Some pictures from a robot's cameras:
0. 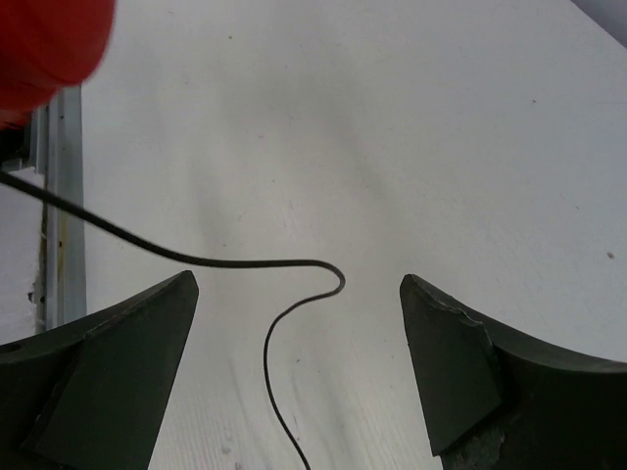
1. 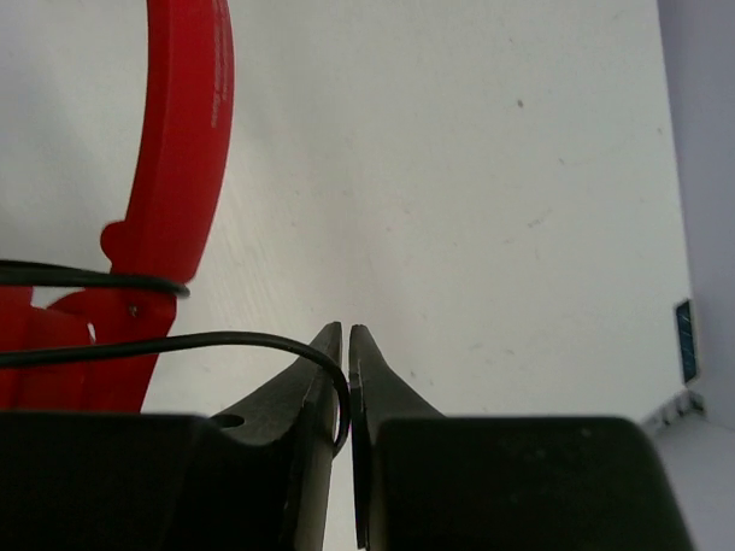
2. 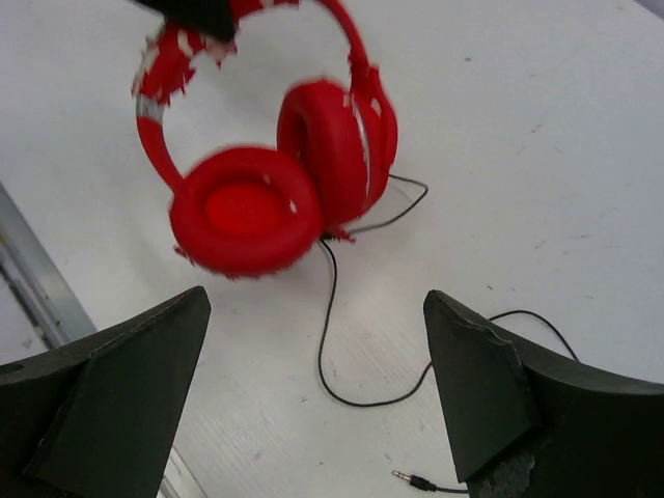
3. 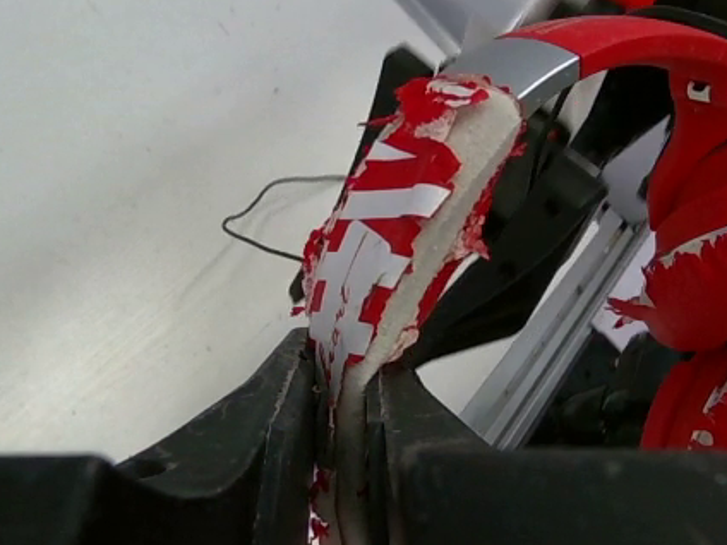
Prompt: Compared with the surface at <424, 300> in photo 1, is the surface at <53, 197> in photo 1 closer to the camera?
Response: yes

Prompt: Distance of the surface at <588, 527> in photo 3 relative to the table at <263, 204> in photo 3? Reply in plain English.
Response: Best guess: 50.7 cm.

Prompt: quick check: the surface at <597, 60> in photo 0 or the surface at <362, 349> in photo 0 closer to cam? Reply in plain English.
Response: The surface at <362, 349> in photo 0 sits closer.

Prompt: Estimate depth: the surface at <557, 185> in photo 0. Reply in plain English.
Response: 39.6 cm or so.

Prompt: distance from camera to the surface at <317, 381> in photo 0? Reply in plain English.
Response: Around 31.0 cm.

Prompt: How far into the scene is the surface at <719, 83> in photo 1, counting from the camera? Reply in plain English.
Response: Maybe 48.7 cm.

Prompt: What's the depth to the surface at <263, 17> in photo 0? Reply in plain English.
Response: The depth is 56.3 cm.

